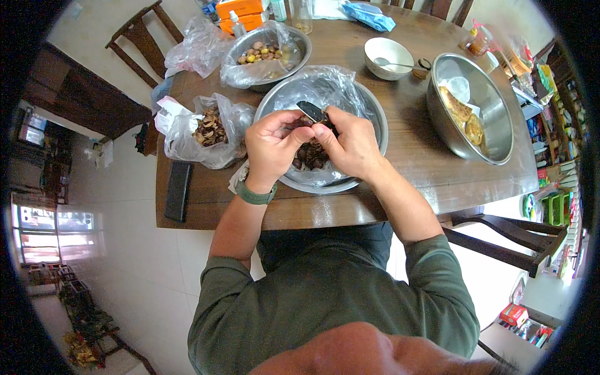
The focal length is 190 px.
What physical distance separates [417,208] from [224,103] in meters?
0.438

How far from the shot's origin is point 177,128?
34.5cm

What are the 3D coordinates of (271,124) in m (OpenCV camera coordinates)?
(-0.040, -0.081, 0.247)

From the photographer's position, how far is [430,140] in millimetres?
409

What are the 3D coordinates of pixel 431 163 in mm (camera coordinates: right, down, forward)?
(328, -54, 403)

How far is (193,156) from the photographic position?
34.0 cm

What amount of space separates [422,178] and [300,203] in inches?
11.88

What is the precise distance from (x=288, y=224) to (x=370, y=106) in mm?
315

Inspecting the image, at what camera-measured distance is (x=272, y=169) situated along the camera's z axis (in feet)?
0.873

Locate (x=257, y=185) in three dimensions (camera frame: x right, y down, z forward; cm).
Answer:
(-7.0, 0.1, 29.5)

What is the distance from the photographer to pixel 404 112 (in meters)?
0.430

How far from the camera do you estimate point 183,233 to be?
4.398ft

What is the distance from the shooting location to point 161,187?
46.2 cm

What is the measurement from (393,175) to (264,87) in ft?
1.226

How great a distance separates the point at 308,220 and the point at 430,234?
10.33 inches

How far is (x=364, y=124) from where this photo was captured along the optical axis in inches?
9.75

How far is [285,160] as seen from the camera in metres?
0.258

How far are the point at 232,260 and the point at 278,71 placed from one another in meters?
0.453
